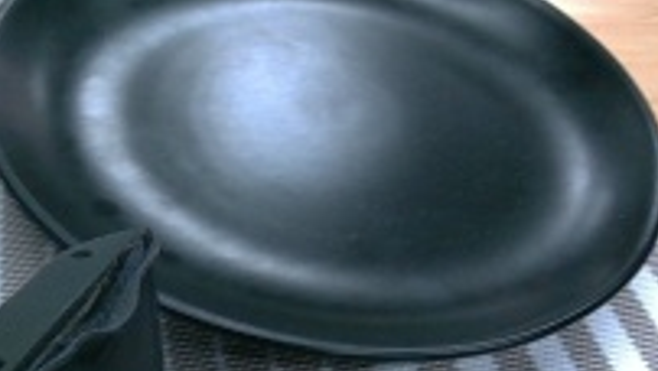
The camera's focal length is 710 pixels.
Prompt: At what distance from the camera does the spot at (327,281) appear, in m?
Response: 0.189 m

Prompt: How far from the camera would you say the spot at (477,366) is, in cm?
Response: 18.6 cm

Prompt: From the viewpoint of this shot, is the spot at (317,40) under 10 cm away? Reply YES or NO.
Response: NO

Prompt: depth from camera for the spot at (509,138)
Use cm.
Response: 24.7 cm

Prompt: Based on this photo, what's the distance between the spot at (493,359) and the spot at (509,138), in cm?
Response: 8.9 cm

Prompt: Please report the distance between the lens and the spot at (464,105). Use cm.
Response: 25.8 cm

